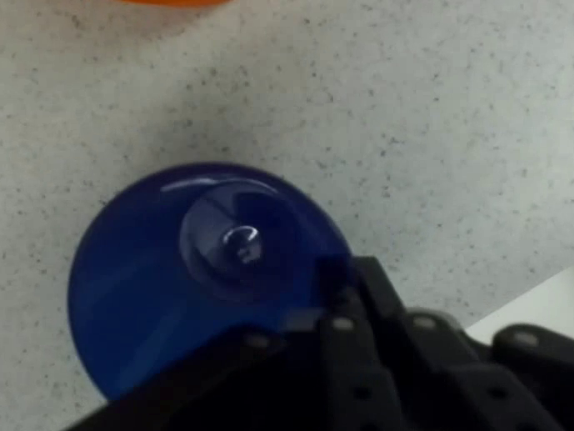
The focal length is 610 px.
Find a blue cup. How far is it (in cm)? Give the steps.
Location: (160, 279)
Opposite edges: (67, 312), (324, 213)
Span in pixels = √((324 - 67)² + (312 - 213)²) = 275 px
Physical span ≈ 8.0 cm
Depth = focal length × physical span / span in pixels = 610 × 8.0 / 275 = 17.7 cm
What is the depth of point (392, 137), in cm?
21.9
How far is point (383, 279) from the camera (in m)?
0.15
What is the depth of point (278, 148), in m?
0.23
